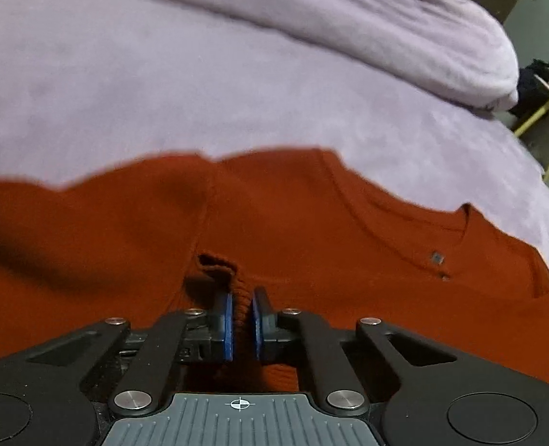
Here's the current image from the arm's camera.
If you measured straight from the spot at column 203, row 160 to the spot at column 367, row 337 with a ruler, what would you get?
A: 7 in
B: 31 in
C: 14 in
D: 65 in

A

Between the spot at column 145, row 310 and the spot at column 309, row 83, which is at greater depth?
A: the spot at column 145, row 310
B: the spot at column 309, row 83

B

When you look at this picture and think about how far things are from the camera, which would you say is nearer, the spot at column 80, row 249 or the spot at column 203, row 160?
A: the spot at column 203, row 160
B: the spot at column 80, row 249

B

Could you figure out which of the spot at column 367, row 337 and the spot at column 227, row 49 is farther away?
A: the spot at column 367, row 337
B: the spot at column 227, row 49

B

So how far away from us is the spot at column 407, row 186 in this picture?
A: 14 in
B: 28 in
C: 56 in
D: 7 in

A

